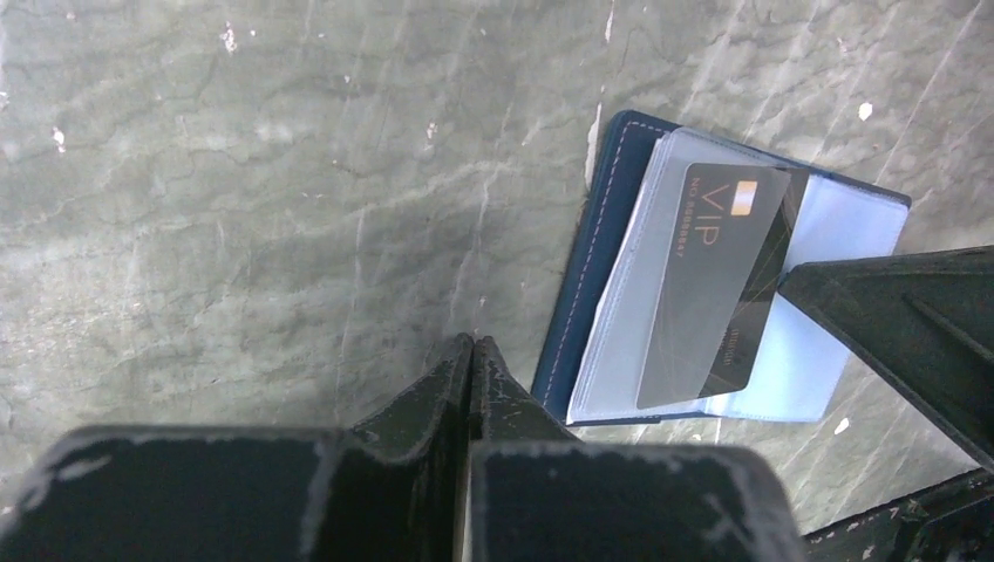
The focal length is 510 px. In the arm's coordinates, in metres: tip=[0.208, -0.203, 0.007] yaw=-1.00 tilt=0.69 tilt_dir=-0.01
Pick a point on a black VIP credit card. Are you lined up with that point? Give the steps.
Black VIP credit card: pixel (740, 199)
Going straight down, the gripper lands at: (470, 338)
Error right in the picture ≈ 0.086 m
Error up in the picture ≈ 0.039 m
Picture right, in the arm's axes = (cos(yaw), sin(yaw)) = (cos(-1.00), sin(-1.00)) = (0.540, -0.841)
Picture up, in the arm's axes = (-sin(yaw), cos(yaw)) = (0.841, 0.540)
Move = error right × picture right + error up × picture up = 0.086 × (0.540, -0.841) + 0.039 × (0.841, 0.540) = (0.079, -0.051) m
Target = tip + move = (0.208, -0.203) + (0.079, -0.051) = (0.287, -0.254) m
Length of the move = √(0.079² + (-0.051)²) = 0.094 m
Lined up (within 0.02 m)? 0.094 ≥ 0.02, so no
